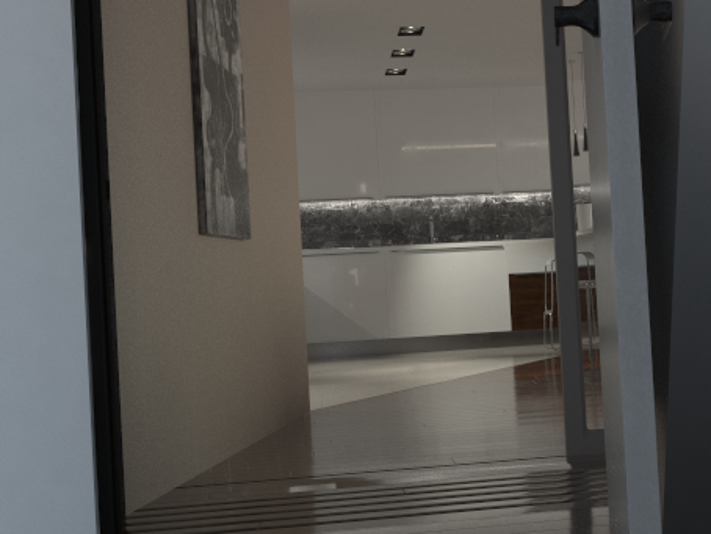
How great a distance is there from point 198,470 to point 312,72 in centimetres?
743

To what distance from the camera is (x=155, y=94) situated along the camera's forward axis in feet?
15.6

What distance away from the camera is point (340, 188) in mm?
13206

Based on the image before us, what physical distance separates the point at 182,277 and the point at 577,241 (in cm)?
138

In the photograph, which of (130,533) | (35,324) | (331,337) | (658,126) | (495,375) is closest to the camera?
(658,126)

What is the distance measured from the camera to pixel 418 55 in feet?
37.2

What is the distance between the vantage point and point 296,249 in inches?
284

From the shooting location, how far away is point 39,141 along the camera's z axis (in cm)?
254

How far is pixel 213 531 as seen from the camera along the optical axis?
3.80 m

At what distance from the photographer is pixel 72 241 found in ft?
8.33

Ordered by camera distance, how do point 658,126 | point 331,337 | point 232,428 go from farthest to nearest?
point 331,337 > point 232,428 > point 658,126

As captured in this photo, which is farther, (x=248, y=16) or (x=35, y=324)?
(x=248, y=16)

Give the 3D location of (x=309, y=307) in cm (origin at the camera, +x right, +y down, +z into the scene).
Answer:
(-40, 37, 1283)

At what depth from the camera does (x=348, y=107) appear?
13226mm

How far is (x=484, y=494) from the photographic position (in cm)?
406

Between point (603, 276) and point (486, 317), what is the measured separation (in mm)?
10794

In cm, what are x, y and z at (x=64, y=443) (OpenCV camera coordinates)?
(-50, 31, 253)

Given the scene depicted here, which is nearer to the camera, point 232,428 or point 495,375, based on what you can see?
point 232,428

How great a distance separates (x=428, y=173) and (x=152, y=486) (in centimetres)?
898

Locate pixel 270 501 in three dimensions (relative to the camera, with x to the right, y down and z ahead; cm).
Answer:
(-25, 70, 425)

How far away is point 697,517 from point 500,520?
3.93 ft

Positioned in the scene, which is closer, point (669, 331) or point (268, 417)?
point (669, 331)

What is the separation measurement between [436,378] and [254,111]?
3.36m
